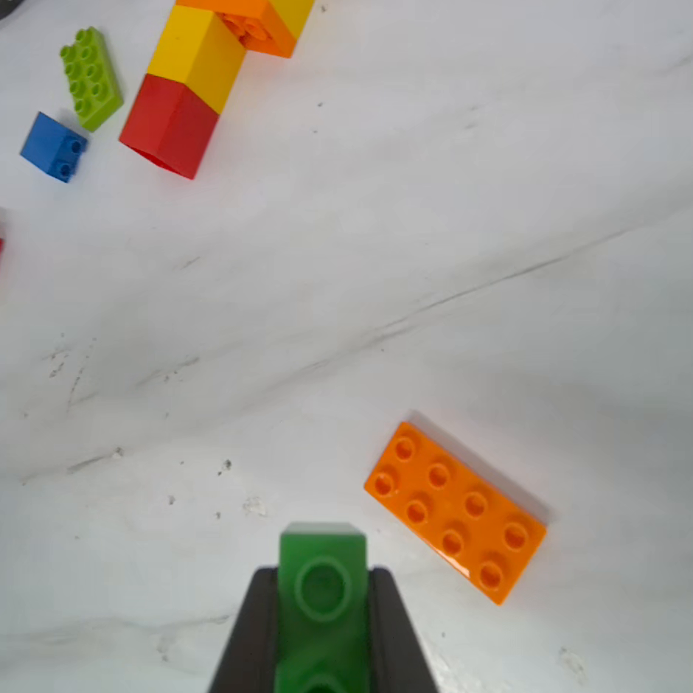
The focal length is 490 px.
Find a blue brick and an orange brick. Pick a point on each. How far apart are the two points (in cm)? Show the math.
Blue brick: at (54, 145), depth ≈ 32.2 cm
Orange brick: at (481, 532), depth ≈ 18.8 cm
Difference across the image ≈ 29.7 cm
Depth difference = 32.2 − 18.8 = 13.4 cm
Total distance = √(difference across the image² + depth difference²) = √(29.7² + 13.4²) = 32.6 cm
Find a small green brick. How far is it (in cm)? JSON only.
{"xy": [98, 99], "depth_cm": 32.1}
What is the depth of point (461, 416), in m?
0.204
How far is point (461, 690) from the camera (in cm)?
18.9
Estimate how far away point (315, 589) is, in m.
0.084
